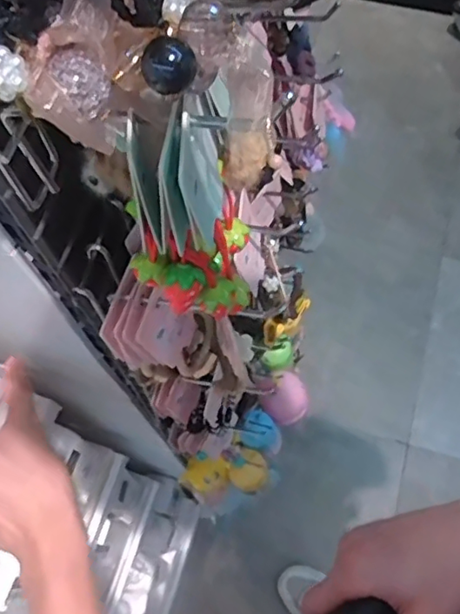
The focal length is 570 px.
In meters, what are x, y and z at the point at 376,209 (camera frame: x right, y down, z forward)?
(0.427, -0.284, 1.644)

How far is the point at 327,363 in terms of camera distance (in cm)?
148.9

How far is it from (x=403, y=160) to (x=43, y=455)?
5.106ft

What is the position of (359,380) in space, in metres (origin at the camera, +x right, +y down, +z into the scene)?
(0.340, 0.191, 1.484)

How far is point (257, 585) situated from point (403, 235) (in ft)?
3.266

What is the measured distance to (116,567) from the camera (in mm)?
985

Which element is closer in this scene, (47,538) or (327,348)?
(47,538)

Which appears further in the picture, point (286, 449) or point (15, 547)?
point (286, 449)

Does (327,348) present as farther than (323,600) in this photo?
Yes

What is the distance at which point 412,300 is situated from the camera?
1.551m

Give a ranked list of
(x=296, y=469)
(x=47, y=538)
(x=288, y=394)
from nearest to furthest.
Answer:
(x=47, y=538) < (x=288, y=394) < (x=296, y=469)

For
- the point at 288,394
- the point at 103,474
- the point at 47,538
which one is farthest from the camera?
the point at 288,394

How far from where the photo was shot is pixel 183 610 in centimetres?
126.2

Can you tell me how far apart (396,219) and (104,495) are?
47.88 inches

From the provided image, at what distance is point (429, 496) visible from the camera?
4.625 ft

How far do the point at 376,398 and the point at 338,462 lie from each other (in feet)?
0.630

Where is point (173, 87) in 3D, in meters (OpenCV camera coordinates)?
(-0.016, -0.061, 0.158)

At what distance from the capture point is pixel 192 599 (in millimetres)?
1265

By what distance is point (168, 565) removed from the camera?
47.37 inches

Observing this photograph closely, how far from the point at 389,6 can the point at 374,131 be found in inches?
20.18

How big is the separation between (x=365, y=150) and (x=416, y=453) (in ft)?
2.917

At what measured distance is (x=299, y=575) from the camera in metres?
1.280

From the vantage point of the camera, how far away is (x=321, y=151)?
630mm
